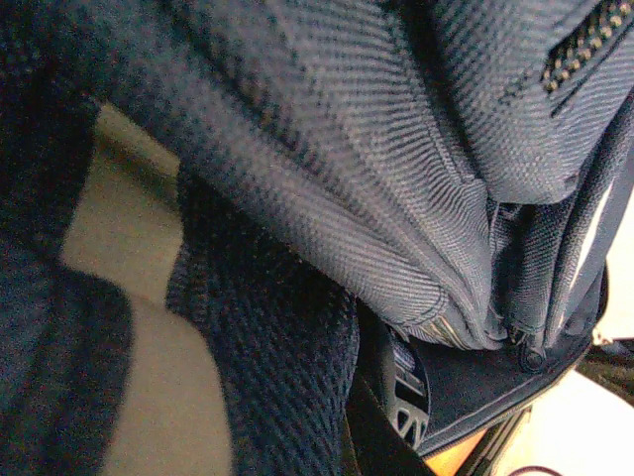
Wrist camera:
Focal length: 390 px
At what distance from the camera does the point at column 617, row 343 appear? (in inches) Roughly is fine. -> 10 inches
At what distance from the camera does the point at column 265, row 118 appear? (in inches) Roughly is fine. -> 2 inches
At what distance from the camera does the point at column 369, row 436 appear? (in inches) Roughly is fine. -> 2 inches
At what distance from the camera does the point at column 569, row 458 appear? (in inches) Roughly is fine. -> 24 inches
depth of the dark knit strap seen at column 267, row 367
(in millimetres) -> 65 millimetres
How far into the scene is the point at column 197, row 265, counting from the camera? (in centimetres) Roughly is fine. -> 6 centimetres
